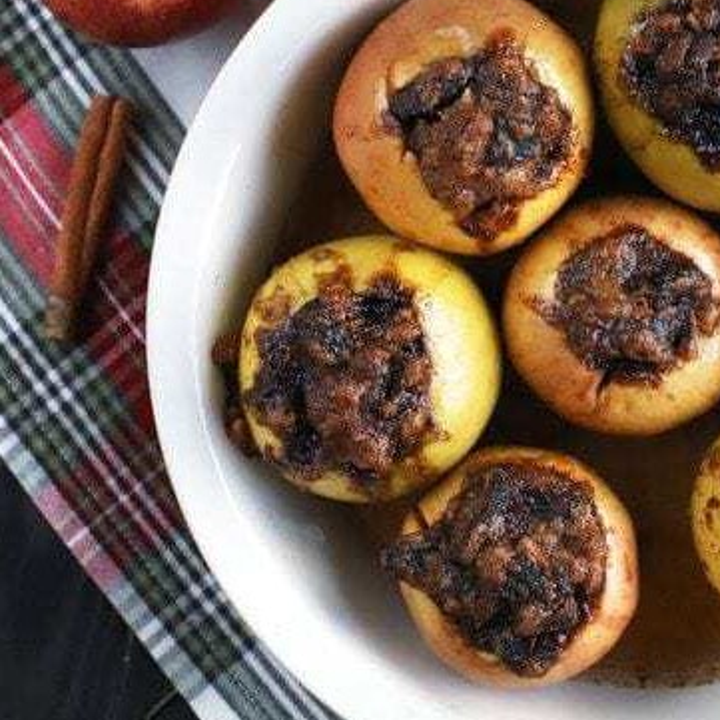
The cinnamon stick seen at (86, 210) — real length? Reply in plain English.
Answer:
At full length, the cinnamon stick seen at (86, 210) measures close to 0.075 m.
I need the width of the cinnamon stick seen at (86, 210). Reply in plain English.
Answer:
In reality, the cinnamon stick seen at (86, 210) is 0.013 m wide.
